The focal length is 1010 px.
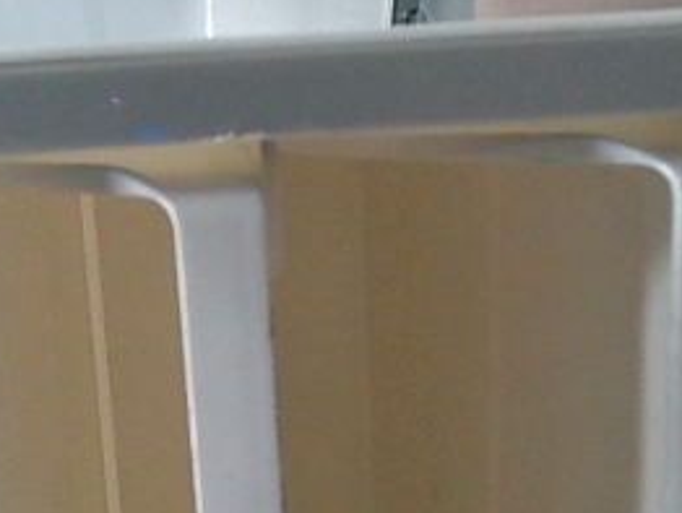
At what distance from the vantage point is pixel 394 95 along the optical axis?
122 millimetres

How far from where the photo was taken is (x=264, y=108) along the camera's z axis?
0.121 meters

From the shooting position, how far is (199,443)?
0.445 ft

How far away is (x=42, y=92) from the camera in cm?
11.8

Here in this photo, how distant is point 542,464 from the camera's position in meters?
0.209

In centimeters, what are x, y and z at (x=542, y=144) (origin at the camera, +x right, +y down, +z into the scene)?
(2.8, -1.6, 14.5)

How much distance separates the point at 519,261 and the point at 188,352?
4.13 inches

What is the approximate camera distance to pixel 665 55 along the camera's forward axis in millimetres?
126

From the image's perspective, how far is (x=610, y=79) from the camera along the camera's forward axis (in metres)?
0.126

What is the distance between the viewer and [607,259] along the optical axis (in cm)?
16.8

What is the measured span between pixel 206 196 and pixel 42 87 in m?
0.024

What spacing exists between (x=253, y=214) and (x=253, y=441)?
3.1cm

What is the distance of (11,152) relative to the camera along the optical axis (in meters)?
0.119

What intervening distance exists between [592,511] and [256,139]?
10.1 centimetres

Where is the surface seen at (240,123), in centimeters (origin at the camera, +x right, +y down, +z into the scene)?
(-1.2, -1.6, 12.1)

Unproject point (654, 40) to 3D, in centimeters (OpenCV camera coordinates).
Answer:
(3.8, -2.6, 12.6)

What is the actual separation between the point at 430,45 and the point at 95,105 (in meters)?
0.041

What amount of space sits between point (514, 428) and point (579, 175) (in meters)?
0.073
